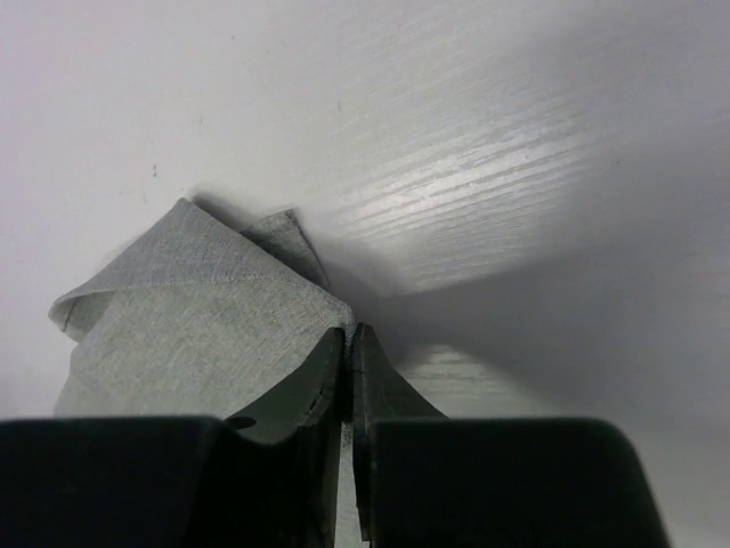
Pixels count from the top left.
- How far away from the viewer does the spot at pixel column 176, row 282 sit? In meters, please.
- 0.181 meters
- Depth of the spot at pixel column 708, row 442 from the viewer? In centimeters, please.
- 10.8 centimeters
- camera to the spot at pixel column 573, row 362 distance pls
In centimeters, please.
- 12.1 centimeters
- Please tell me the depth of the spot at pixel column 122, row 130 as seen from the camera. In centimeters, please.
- 21.2 centimeters
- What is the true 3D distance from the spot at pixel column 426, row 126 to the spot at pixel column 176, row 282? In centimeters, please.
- 11.7 centimeters
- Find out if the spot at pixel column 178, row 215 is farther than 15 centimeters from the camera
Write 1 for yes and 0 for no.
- 1
